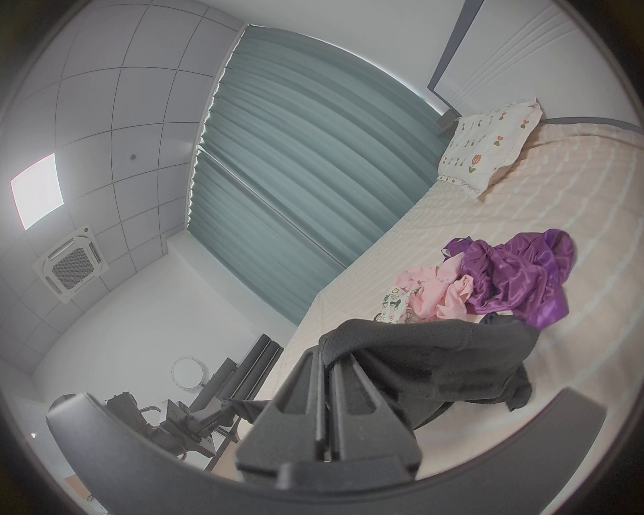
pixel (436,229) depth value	0.63 m
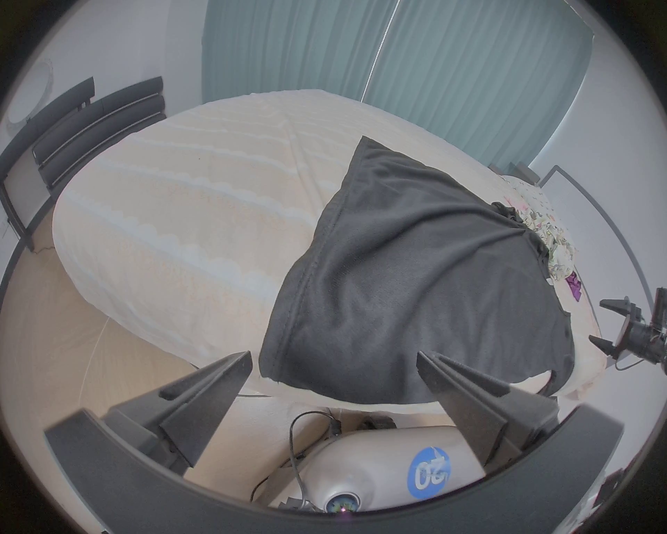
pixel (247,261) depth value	0.12 m
